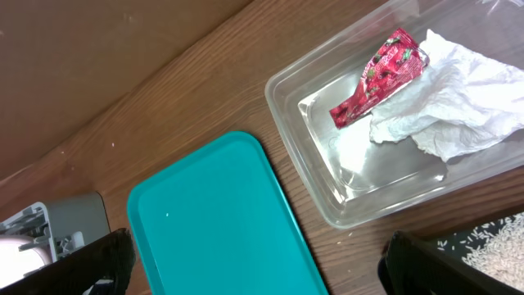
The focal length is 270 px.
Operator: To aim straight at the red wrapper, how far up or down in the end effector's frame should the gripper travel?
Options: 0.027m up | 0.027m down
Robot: 0.027m up
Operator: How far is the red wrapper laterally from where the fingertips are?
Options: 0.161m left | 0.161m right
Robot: 0.161m right
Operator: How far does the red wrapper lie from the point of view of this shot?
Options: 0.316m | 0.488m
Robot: 0.316m
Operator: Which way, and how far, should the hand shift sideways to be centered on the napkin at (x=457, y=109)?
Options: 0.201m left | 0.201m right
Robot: 0.201m right
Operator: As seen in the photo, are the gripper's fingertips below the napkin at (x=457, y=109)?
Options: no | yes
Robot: yes
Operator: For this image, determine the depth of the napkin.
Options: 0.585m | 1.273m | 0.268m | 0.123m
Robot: 0.268m
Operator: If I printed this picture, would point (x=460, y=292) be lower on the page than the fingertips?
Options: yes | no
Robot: yes
